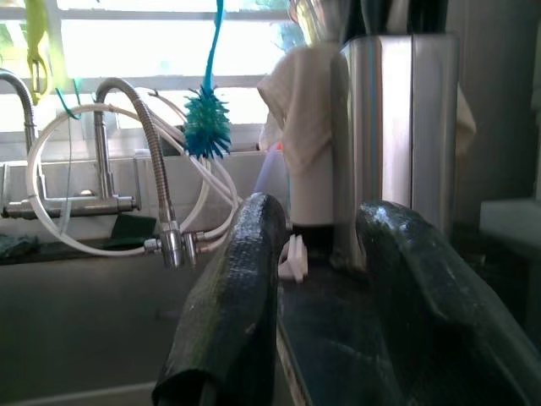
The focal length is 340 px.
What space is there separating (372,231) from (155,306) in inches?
19.75

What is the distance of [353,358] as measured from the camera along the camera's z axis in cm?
22.7

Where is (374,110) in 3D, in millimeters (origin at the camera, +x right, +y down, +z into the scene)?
(103, -85, 339)

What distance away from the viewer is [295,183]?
451 mm

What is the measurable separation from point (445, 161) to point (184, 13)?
0.47 metres

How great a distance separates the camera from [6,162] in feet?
1.73

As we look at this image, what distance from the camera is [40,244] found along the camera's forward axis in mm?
523

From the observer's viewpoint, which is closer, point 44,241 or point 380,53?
point 380,53

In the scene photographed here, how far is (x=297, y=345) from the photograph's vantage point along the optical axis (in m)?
0.25

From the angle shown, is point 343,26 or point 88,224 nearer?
point 343,26

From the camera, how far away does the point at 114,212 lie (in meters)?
0.51

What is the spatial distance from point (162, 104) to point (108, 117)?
0.08 meters

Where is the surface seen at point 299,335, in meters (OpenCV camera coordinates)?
(0.022, 0.109, 0.262)

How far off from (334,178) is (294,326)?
0.19 m

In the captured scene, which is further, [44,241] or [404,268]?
[44,241]

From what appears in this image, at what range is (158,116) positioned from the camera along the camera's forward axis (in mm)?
427

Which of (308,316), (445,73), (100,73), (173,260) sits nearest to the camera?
(308,316)

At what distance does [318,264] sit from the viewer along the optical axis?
39.7cm

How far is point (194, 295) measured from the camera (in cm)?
6.1

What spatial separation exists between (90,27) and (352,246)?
528 millimetres

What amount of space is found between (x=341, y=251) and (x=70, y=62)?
0.50m

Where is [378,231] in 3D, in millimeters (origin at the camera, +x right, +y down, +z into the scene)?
(26, 9, 83)

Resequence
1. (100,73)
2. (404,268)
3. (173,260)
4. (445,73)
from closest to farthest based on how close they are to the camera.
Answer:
(404,268) → (445,73) → (173,260) → (100,73)
